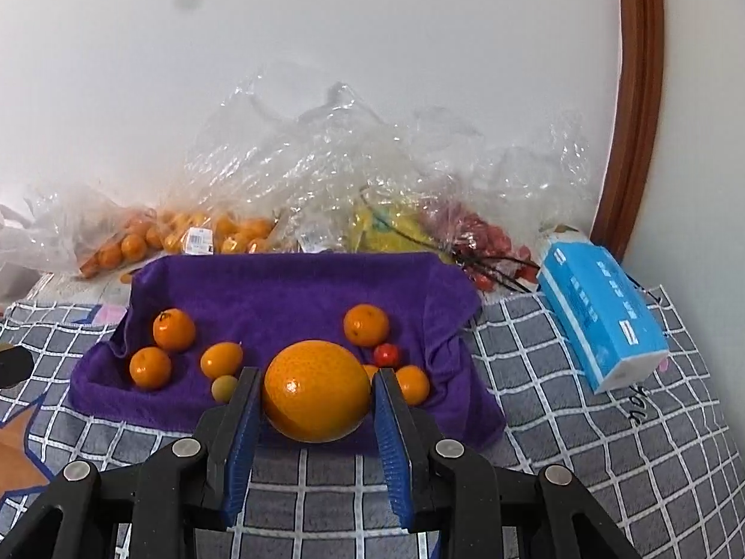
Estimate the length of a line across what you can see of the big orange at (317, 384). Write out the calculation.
True size ≈ 3.3 cm
Edges: (317, 340), (317, 443)
Size in pixels = 443 - 340 = 103 px
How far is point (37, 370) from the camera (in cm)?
34.3
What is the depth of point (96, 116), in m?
0.463
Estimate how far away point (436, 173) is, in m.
0.391
